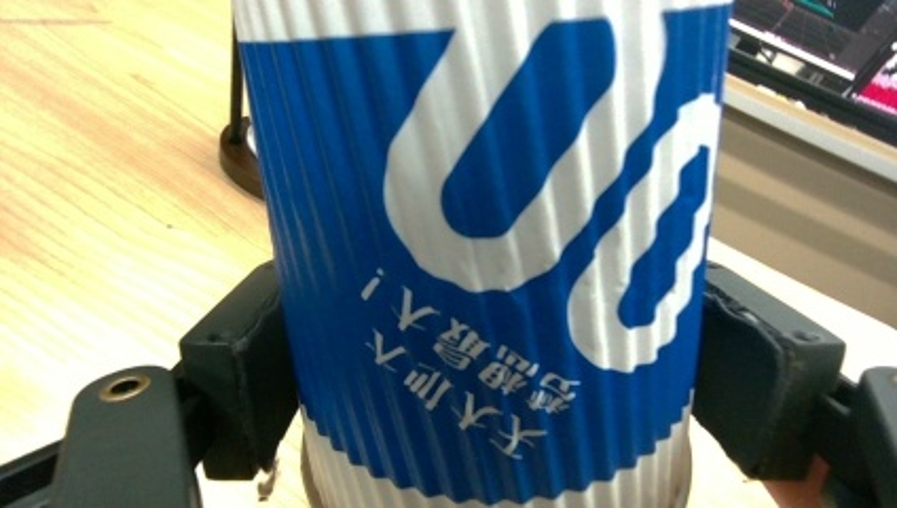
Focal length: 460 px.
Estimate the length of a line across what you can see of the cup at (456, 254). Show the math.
True size: about 5.6 cm
Opposite edges: (276, 254), (705, 254)
Size in the image = 705 - 276 = 429 px
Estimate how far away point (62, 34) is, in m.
0.326
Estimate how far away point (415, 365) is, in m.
0.055
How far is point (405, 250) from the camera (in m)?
0.050
